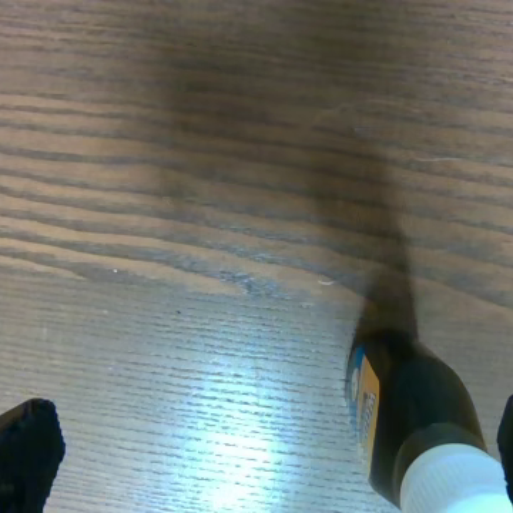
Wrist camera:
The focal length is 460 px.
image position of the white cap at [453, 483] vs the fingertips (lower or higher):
lower
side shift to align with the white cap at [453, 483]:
0.044 meters right
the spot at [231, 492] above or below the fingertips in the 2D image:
below
